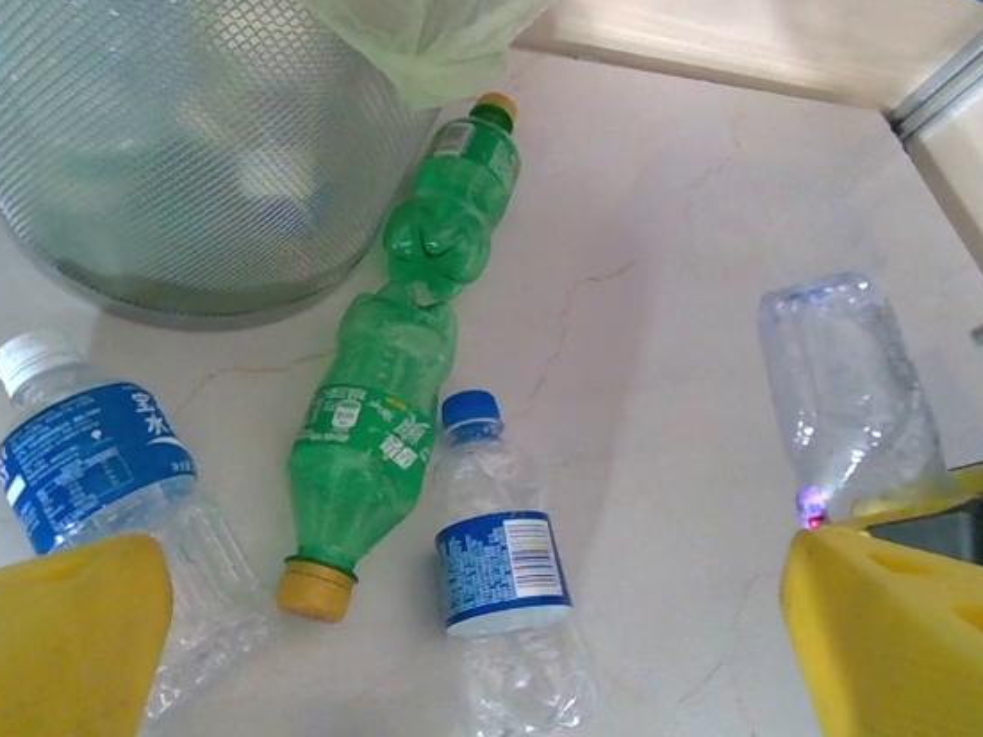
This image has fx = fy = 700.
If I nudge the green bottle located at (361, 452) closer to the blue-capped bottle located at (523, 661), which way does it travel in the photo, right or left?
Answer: right
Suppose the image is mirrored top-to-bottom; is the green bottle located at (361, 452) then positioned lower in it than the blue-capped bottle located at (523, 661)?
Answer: yes
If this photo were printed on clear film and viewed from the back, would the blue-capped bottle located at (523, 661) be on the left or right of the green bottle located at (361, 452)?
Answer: left
